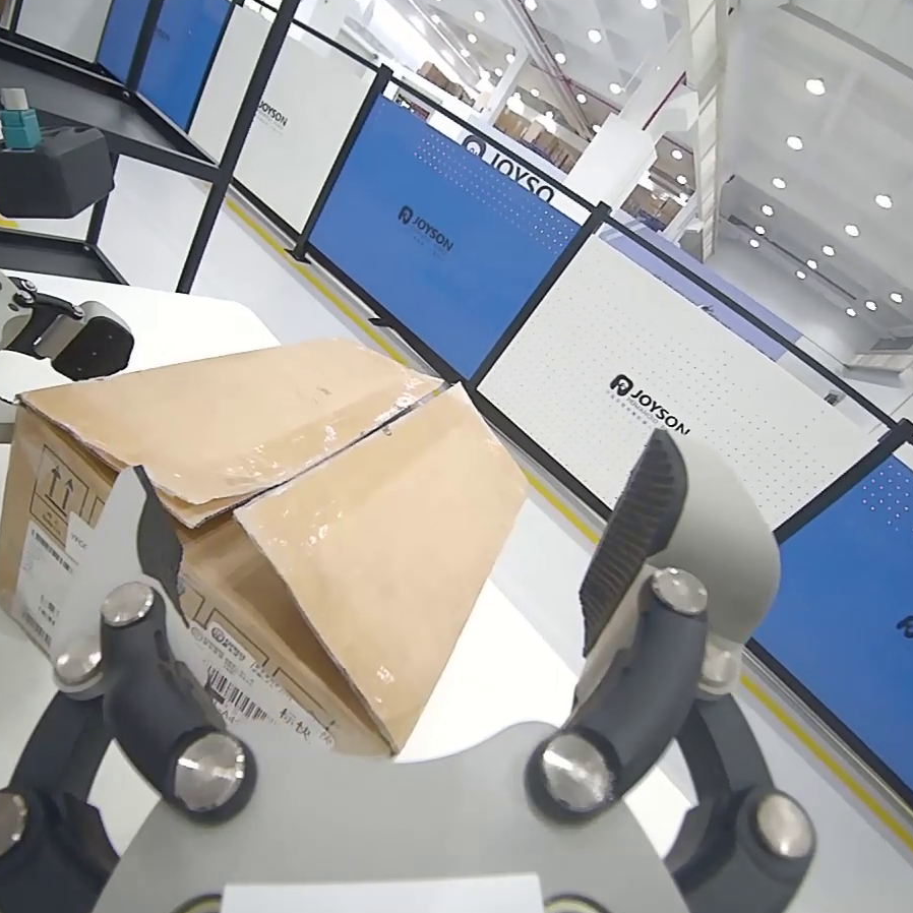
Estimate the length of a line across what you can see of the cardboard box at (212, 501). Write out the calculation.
Actual size ≈ 26.3 cm
Edges: (15, 427), (474, 600)
Apparent size = √((474 - 15)² + (600 - 427)²) = 491 px
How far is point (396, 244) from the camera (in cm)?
284.7
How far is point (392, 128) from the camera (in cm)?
273.8
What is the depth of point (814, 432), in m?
1.979
